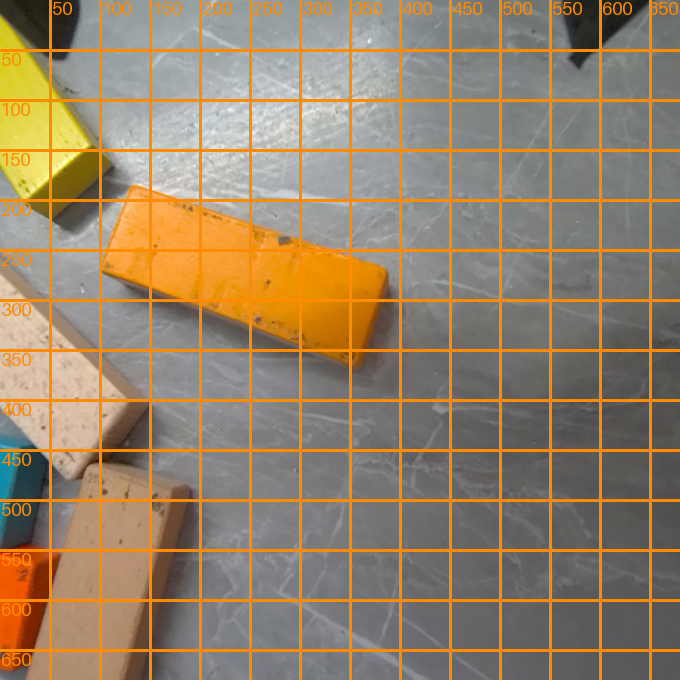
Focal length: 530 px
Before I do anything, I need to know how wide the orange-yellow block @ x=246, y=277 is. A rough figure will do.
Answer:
around 3 centimetres
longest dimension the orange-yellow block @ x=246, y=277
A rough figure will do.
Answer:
around 9 centimetres
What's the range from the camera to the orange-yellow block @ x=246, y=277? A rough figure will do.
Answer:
around 16 centimetres
